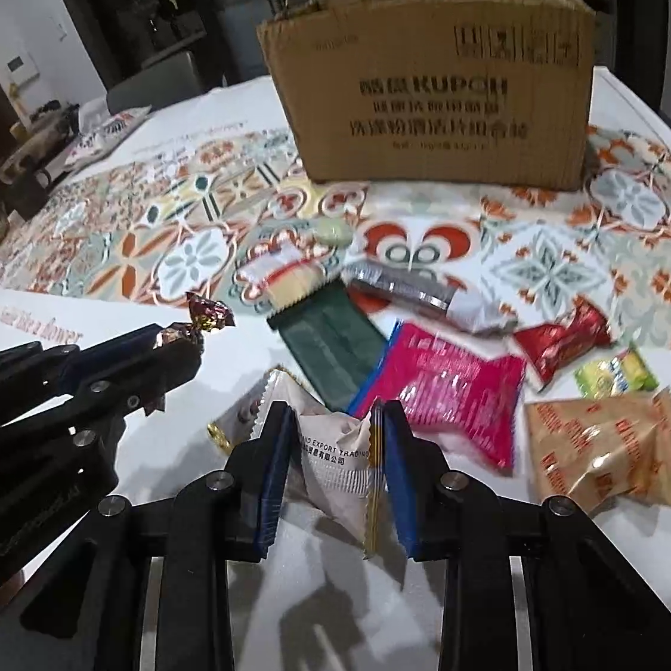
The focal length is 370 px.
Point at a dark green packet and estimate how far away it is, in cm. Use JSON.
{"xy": [331, 339], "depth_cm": 19.8}
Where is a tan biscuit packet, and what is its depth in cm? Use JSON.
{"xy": [593, 449], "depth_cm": 11.0}
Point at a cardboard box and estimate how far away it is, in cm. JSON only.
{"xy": [460, 83], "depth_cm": 19.9}
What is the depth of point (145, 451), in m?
0.195
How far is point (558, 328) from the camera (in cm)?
15.9
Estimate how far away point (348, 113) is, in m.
0.246
